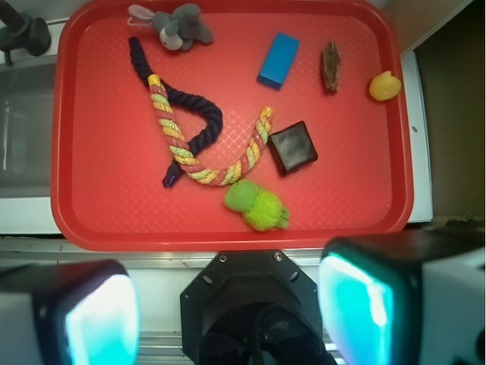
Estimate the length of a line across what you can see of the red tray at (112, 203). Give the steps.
True size ≈ 40.9 cm
Opposite edges: (54, 125), (407, 125)
Apparent size = 407 - 54 = 353 px
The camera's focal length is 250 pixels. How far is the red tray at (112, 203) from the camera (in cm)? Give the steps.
Distance from the camera = focal length × true size / apparent size = 250 × 40.9 / 353 = 29.0 cm
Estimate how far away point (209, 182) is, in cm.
27.0
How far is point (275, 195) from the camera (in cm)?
26.4
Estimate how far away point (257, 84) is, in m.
0.296
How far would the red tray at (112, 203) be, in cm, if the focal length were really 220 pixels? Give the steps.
Distance from the camera = focal length × true size / apparent size = 220 × 40.9 / 353 = 25.5 cm
